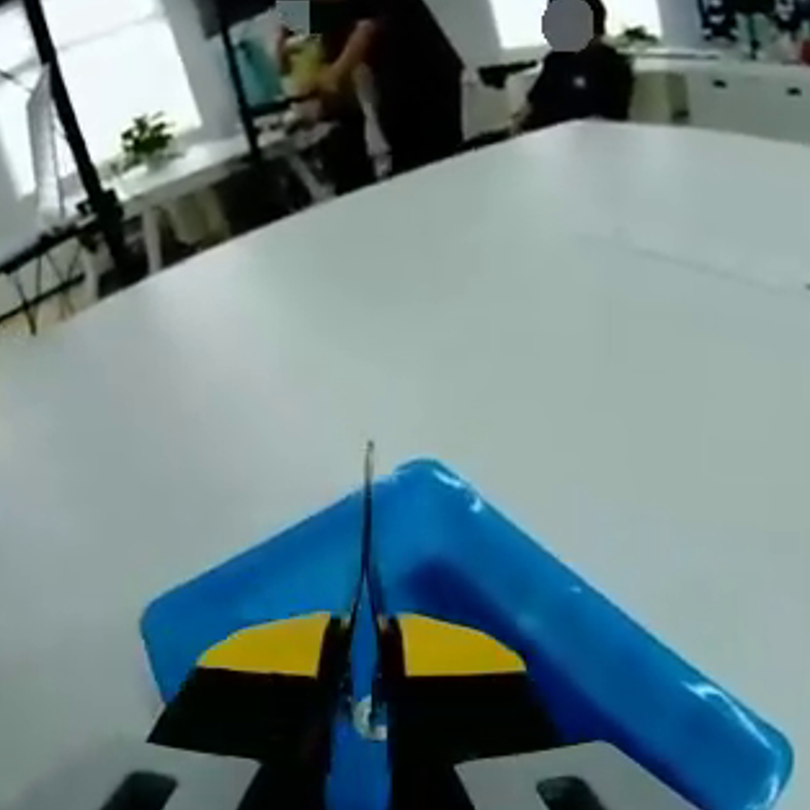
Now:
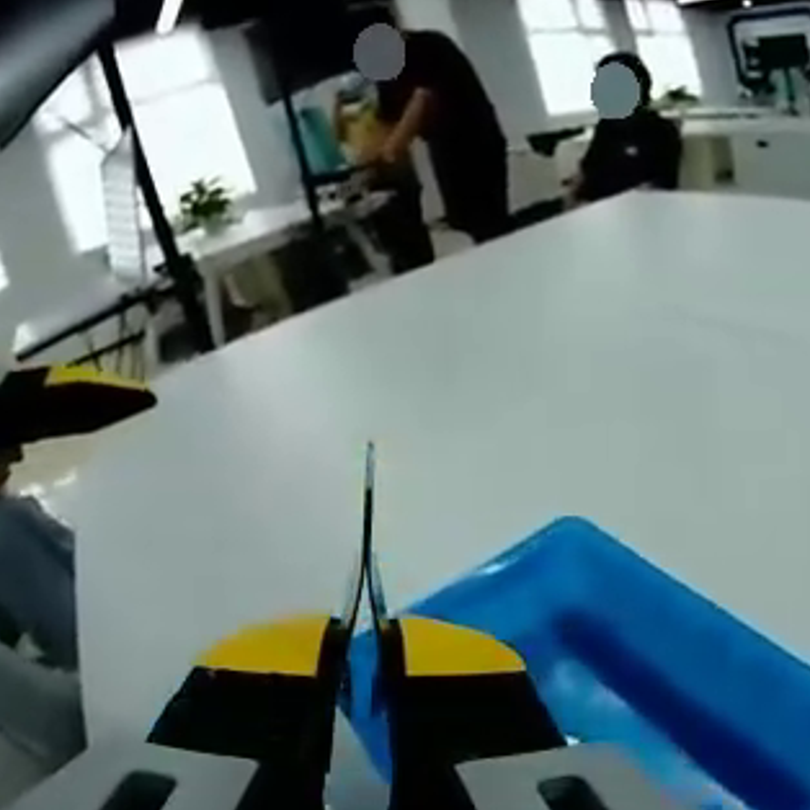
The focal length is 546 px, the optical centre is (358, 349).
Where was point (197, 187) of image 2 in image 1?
[139, 123]
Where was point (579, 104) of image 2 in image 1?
[531, 38]
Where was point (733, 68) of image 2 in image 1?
[696, 11]
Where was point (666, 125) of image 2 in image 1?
[620, 60]
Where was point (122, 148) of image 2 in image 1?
[42, 91]
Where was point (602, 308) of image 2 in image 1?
[522, 236]
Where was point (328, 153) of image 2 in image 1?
[266, 85]
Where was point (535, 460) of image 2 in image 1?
[426, 394]
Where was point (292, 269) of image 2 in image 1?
[233, 202]
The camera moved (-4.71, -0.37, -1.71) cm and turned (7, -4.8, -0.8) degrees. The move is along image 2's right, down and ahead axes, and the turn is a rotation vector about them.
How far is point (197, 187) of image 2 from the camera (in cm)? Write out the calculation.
Same point in image 1: (139, 123)
Lens distortion: too large to triangulate
Estimated depth ~ 289.8 cm
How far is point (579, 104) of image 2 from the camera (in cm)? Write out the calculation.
Same point in image 1: (531, 38)
Lens distortion: too large to triangulate
Estimated depth ~ 442.4 cm
